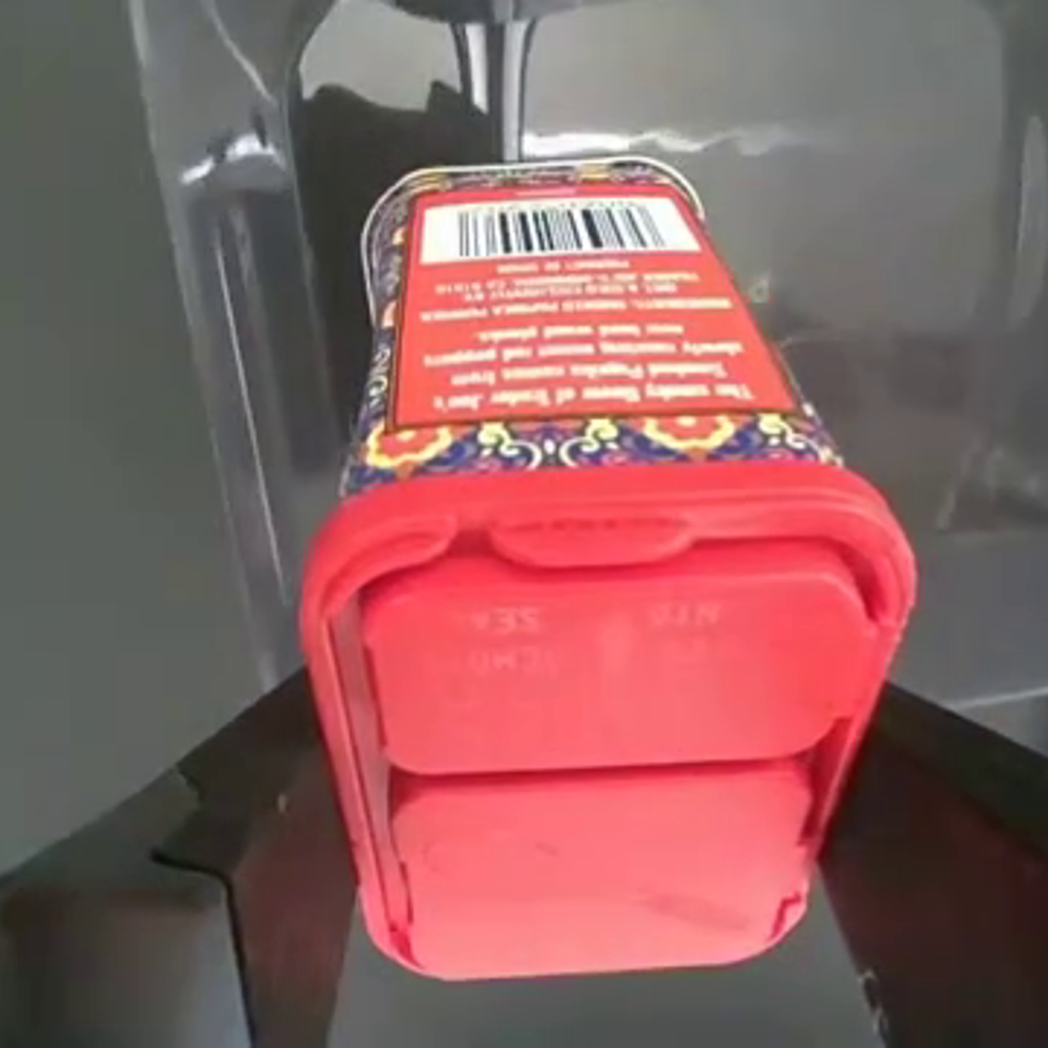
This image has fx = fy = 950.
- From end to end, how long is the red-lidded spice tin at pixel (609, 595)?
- Around 9.7 centimeters, longest side.
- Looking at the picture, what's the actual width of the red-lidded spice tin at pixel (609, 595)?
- Close to 4.5 centimeters.
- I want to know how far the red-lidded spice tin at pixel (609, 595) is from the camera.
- About 7.1 centimeters.
